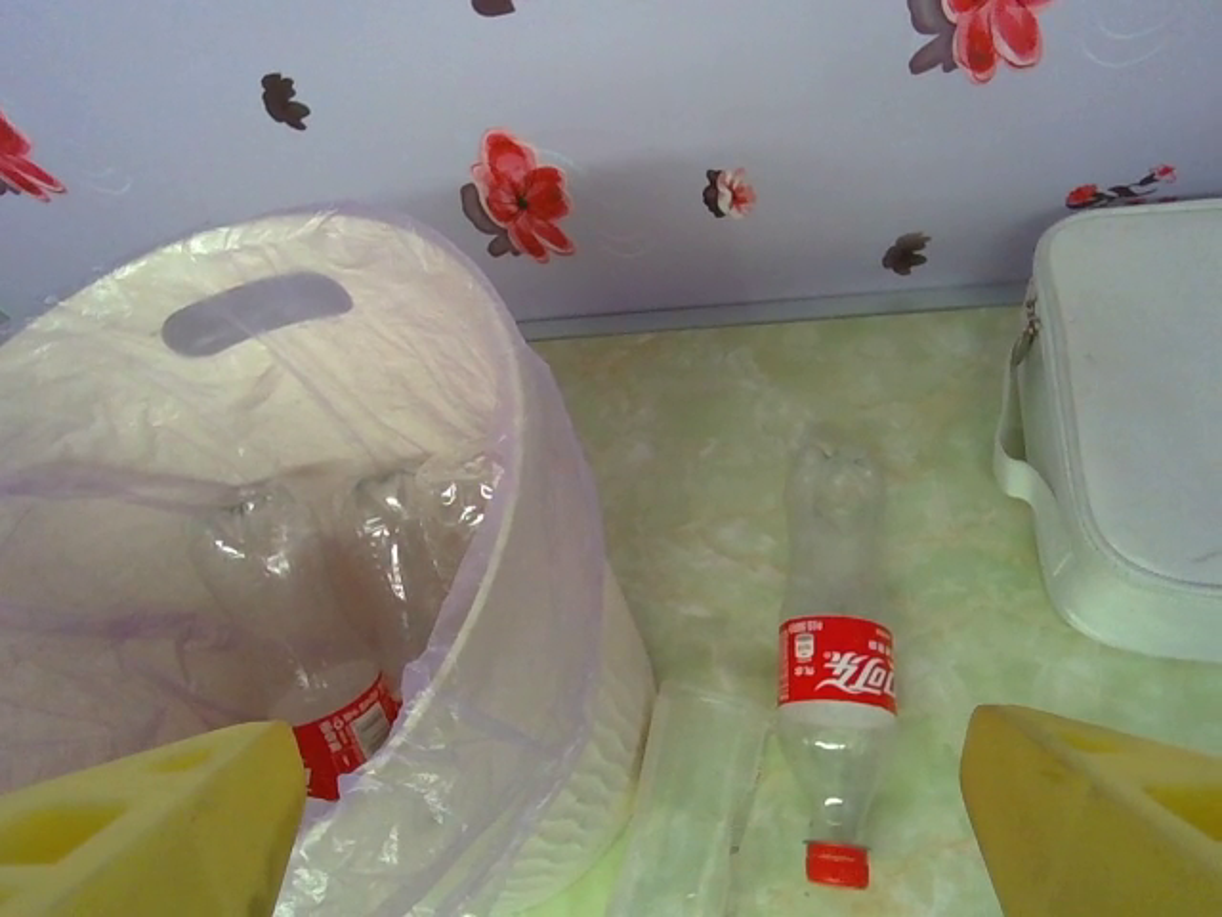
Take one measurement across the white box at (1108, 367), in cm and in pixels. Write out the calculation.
Actual size: about 25.8 cm
Endpoints: (1108, 211), (1108, 642)
Apparent size = 642 - 211 = 431 px
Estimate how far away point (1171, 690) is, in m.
0.395
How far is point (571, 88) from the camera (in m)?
0.483
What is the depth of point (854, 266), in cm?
57.9
